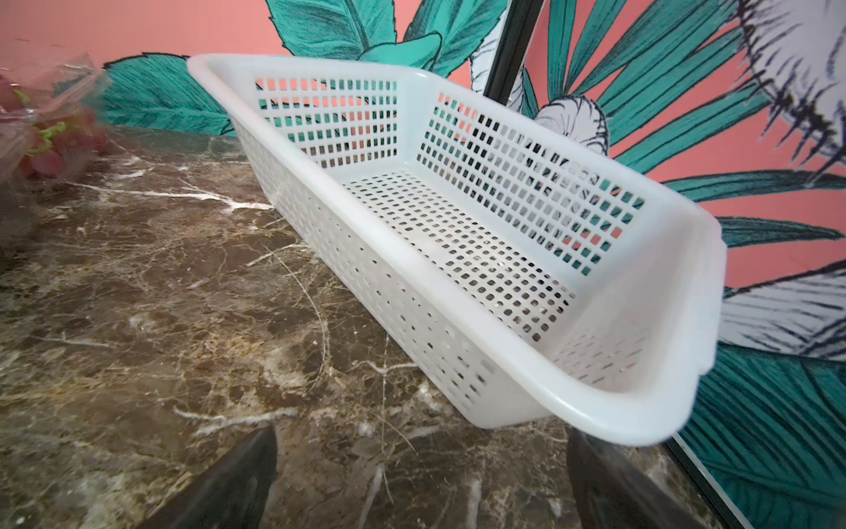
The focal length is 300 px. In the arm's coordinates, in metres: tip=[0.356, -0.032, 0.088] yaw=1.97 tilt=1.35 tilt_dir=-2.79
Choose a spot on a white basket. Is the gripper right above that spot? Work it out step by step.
White basket: at (536, 269)
Spot straight below the gripper: (387, 515)
Gap right in the picture ~ 0.135 m
Gap up in the picture ~ 0.197 m
Picture right, in the arm's axes = (cos(yaw), sin(yaw)) = (cos(1.97), sin(1.97)) = (-0.389, 0.921)
Picture up, in the arm's axes = (-sin(yaw), cos(yaw)) = (-0.921, -0.389)
Move = gap right * picture right + gap up * picture up = 0.135 * (-0.389, 0.921) + 0.197 * (-0.921, -0.389) = (-0.234, 0.048) m
New position = tip + move = (0.356, -0.032) + (-0.234, 0.048) = (0.122, 0.016) m
Length of the move = sqrt((-0.234)**2 + 0.048**2) = 0.239 m
Lined up (within 0.02 m)? 0.239 >= 0.02, so no
